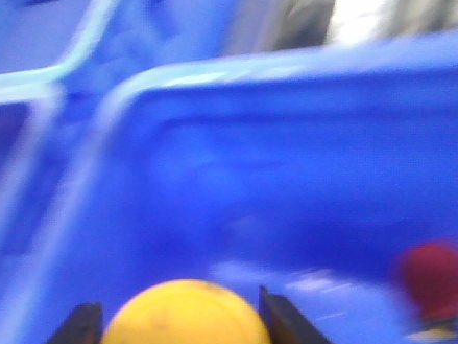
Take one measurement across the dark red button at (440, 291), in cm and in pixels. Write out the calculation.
Physical span ≈ 5.2 cm
Opposite edges: (434, 242), (446, 338)
Span in pixels = √((446 − 434)² + (338 − 242)²) = 97 px
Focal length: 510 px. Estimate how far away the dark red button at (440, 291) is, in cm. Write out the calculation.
Depth = focal length × physical span / span in pixels = 510 × 5.2 / 97 = 27.3 cm
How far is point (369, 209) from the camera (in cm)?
27.8
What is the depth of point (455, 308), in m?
0.277
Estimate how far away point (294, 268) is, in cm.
34.0
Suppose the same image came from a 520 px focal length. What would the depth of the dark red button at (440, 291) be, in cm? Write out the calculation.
Depth = focal length × physical span / span in pixels = 520 × 5.2 / 97 = 27.9 cm
